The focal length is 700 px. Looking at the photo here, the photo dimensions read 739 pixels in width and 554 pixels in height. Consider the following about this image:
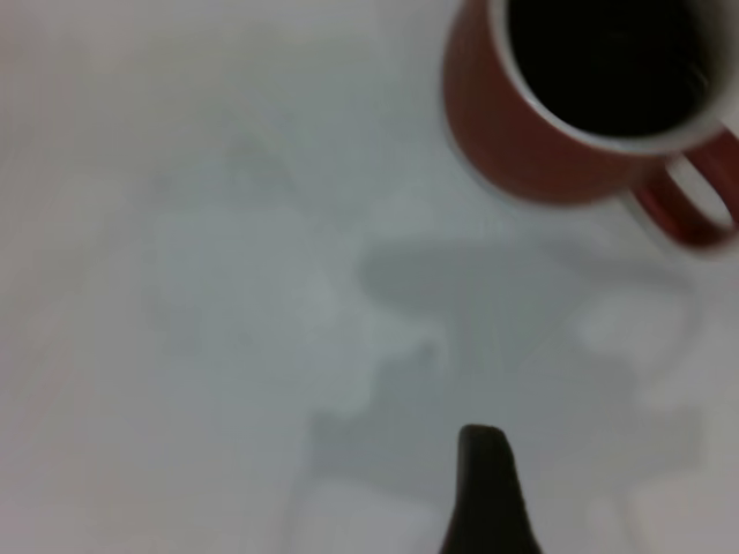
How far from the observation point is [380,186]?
30.3 cm

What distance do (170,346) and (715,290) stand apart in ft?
0.773

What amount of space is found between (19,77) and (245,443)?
0.594 feet

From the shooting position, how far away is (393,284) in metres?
0.302

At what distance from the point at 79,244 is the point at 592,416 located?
0.229m

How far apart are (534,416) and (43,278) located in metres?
0.214

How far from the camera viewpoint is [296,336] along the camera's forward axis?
29.8cm

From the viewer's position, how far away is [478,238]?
11.98 inches

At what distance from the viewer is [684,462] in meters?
0.305

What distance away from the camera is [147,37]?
0.991ft

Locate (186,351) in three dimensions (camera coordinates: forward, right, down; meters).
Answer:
(0.295, -0.074, 0.029)

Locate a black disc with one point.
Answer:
(611,59)

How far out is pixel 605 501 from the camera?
0.303m

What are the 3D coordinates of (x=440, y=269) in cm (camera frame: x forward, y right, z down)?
(30.3, 3.3, -0.6)

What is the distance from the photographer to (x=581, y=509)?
0.302 m
